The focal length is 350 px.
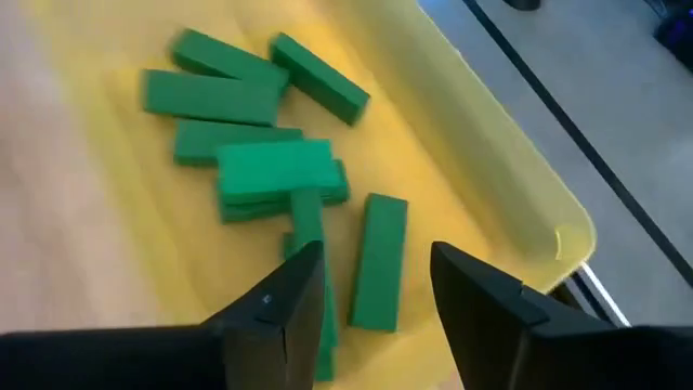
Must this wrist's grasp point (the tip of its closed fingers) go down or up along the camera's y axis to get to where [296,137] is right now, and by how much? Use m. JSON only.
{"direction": "up", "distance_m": 0.053}

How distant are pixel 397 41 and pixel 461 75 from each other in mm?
58

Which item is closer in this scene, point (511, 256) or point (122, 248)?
point (122, 248)

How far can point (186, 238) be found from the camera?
188 millimetres

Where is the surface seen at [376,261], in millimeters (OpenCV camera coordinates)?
(12, 36, 189)

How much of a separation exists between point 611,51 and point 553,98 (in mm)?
626

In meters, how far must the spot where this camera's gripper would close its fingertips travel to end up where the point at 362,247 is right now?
0.084

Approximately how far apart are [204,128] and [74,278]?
0.098 m

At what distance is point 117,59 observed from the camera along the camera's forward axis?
0.730 ft

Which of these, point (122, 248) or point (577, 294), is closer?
point (122, 248)

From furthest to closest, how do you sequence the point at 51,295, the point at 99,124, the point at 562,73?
1. the point at 562,73
2. the point at 99,124
3. the point at 51,295

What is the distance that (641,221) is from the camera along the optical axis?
1491 mm

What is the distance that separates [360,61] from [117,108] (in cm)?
16.4

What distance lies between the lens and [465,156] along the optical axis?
0.235m

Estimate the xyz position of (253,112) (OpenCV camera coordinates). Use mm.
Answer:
(-58, -49, 207)

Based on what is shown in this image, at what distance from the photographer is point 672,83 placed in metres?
1.925

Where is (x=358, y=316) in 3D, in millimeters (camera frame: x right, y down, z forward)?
(3, 62, 178)

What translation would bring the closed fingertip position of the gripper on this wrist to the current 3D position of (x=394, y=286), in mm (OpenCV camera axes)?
(11, 30, 77)

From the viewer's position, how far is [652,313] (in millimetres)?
1315

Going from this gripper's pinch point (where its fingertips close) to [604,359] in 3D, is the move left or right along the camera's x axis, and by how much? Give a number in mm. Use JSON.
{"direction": "right", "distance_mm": 22}

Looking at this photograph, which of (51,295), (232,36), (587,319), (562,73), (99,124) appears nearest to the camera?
(587,319)

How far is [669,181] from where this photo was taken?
161.1cm

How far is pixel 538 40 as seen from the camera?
1821mm

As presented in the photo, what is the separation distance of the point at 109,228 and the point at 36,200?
39 mm

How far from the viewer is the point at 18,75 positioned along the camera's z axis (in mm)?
205

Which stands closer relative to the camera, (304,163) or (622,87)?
(304,163)

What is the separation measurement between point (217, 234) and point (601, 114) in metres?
2.020
